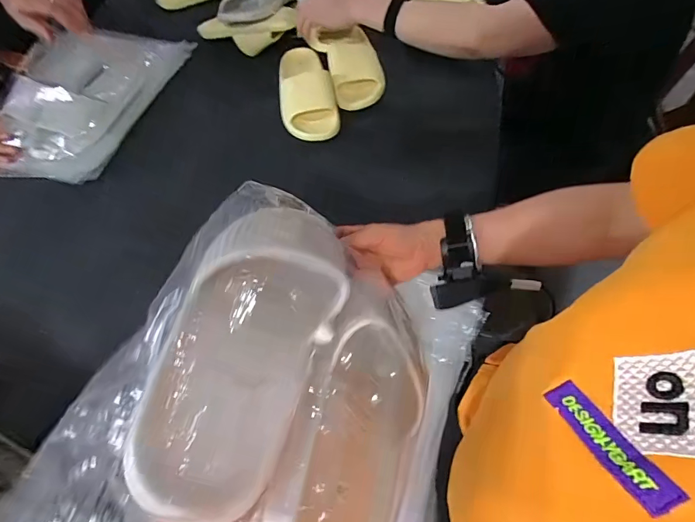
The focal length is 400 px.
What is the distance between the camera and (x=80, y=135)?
0.75 meters

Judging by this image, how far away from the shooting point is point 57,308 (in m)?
0.67

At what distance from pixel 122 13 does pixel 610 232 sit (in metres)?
1.31

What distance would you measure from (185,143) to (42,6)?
0.29m

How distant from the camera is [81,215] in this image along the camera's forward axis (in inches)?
28.56

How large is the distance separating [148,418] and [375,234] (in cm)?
25.0

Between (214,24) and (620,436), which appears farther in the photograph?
(214,24)

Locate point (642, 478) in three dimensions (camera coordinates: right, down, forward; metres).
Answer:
(0.112, 0.083, 0.154)

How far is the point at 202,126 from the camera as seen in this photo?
770 millimetres

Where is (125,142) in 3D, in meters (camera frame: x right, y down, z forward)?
(-0.423, -0.226, 0.769)

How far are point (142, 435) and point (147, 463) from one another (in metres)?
0.01

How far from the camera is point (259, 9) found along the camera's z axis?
0.81 meters

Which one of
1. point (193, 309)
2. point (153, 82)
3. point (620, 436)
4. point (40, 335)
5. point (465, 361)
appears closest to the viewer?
point (620, 436)

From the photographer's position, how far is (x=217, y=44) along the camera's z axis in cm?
91.8

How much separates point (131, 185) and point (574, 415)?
2.523 ft

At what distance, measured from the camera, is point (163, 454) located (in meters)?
0.21

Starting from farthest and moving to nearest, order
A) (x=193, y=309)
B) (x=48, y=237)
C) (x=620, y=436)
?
(x=48, y=237) > (x=193, y=309) > (x=620, y=436)

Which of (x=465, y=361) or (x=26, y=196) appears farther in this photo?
(x=26, y=196)

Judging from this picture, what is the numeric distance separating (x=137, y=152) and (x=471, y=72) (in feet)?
2.23

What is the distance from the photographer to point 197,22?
94.3 centimetres

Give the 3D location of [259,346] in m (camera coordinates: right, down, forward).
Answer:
(-0.059, 0.058, 0.271)

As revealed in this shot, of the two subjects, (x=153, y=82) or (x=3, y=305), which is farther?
(x=153, y=82)

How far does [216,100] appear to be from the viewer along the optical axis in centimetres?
79.5
